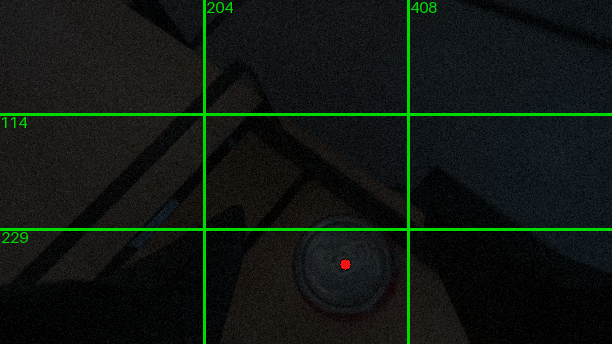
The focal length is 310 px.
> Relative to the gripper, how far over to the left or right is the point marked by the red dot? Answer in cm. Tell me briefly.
From here, 1.1 cm right.
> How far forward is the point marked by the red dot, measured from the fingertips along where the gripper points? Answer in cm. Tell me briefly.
Around 3.9 cm forward.
